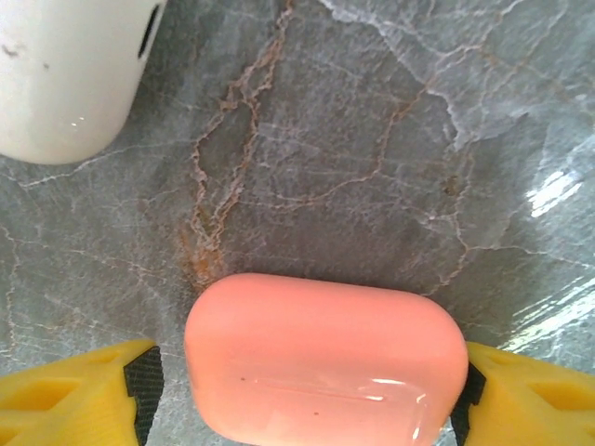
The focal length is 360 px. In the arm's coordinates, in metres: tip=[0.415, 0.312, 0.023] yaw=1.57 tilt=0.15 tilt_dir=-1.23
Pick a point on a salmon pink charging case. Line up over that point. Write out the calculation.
Salmon pink charging case: at (325, 358)
Going straight down, the gripper lands at: (302, 356)
Gap right in the picture ≈ 0.007 m
Gap up in the picture ≈ 0.019 m
Picture right, in the arm's axes = (cos(yaw), sin(yaw)) = (cos(1.57), sin(1.57)) = (0.001, 1.000)
Picture up, in the arm's axes = (-sin(yaw), cos(yaw)) = (-1.000, 0.001)
Move = gap right × picture right + gap up × picture up = 0.007 × (0.001, 1.000) + 0.019 × (-1.000, 0.001) = (-0.019, 0.007) m
Target = tip + move = (0.415, 0.312) + (-0.019, 0.007) = (0.396, 0.319) m
Length of the move = √((-0.019)² + 0.007²) = 0.02025 m
Lined up before the move (within 0.02 m)? 0.02025 ≥ 0.02, so no
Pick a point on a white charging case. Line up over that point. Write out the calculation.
White charging case: at (65, 74)
Going straight down, the gripper lands at: (302, 356)
Gap right in the picture ≈ -0.031 m
Gap up in the picture ≈ 0.069 m
Picture right, in the arm's axes = (cos(yaw), sin(yaw)) = (cos(1.57), sin(1.57)) = (0.001, 1.000)
Picture up, in the arm's axes = (-sin(yaw), cos(yaw)) = (-1.000, 0.001)
Move = gap right × picture right + gap up × picture up = -0.031 × (0.001, 1.000) + 0.069 × (-1.000, 0.001) = (-0.069, -0.031) m
Target = tip + move = (0.415, 0.312) + (-0.069, -0.031) = (0.346, 0.281) m
Length of the move = √((-0.069)² + (-0.031)²) = 0.076 m
Lined up before the move (within 0.02 m)? 0.076 ≥ 0.02, so no
